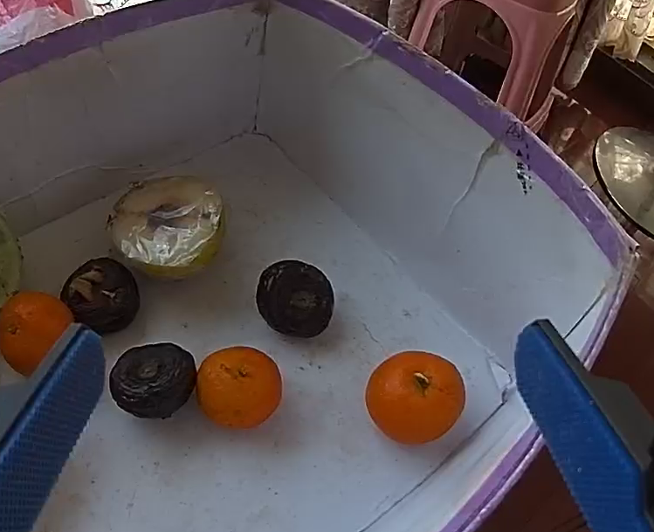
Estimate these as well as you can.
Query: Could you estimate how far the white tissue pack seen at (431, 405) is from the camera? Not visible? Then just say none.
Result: none
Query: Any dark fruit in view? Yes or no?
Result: Yes.
